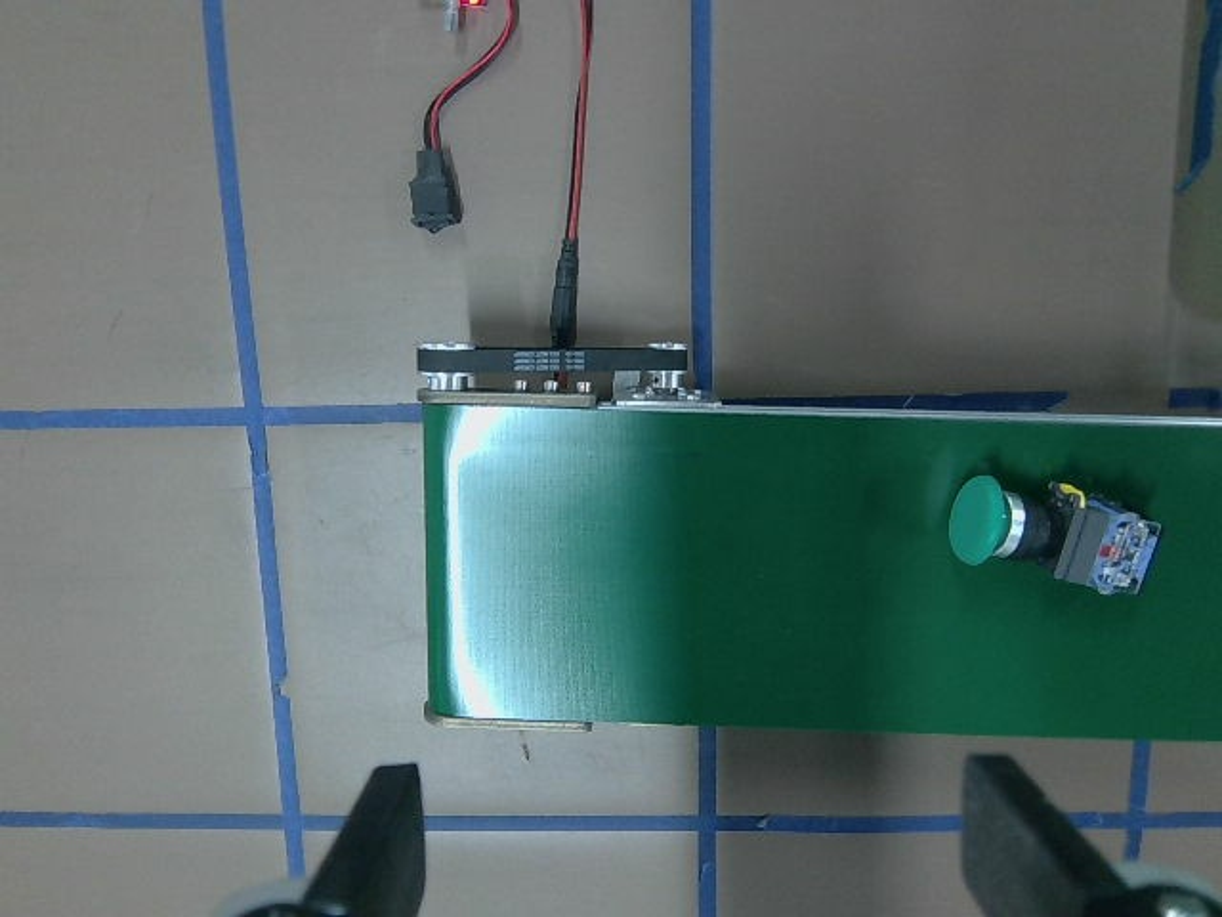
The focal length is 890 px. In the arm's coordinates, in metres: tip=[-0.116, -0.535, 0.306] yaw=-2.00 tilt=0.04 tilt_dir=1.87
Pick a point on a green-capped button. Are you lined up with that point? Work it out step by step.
Green-capped button: at (982, 507)
Spot straight below the gripper: (663, 513)
Offset right in the picture ≈ 0.137 m
Offset up in the picture ≈ 0.004 m
Picture right, in the arm's axes = (cos(yaw), sin(yaw)) = (cos(-2.00), sin(-2.00)) = (-0.416, -0.909)
Picture up, in the arm's axes = (-sin(yaw), cos(yaw)) = (0.909, -0.416)
Move = offset right × picture right + offset up × picture up = 0.137 × (-0.416, -0.909) + 0.004 × (0.909, -0.416) = (-0.053, -0.126) m
New position = tip + move = (-0.116, -0.535) + (-0.053, -0.126) = (-0.169, -0.661) m
Distance to move = √((-0.053)² + (-0.126)²) = 0.137 m
Lined up (within 0.02 m)? 0.137 ≥ 0.02, so no
